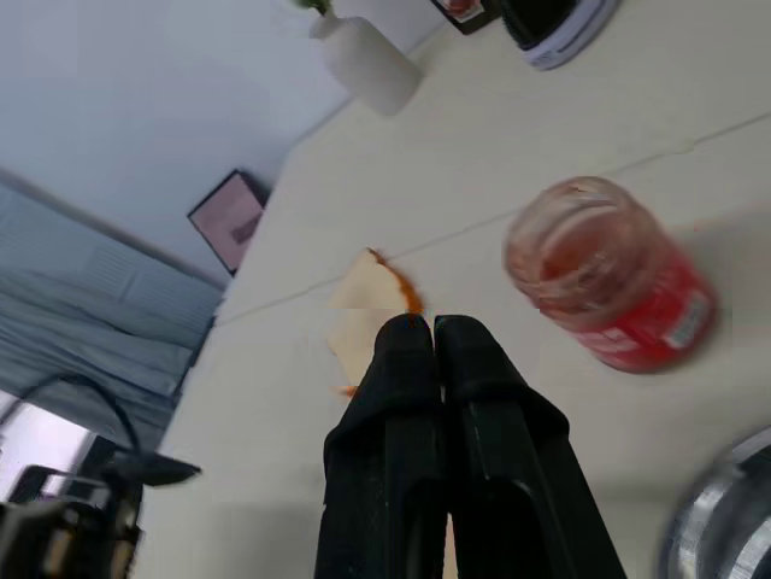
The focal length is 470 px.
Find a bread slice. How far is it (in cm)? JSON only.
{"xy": [374, 292], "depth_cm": 42.1}
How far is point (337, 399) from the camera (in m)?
0.41
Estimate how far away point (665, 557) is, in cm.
16.7
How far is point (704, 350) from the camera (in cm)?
20.5
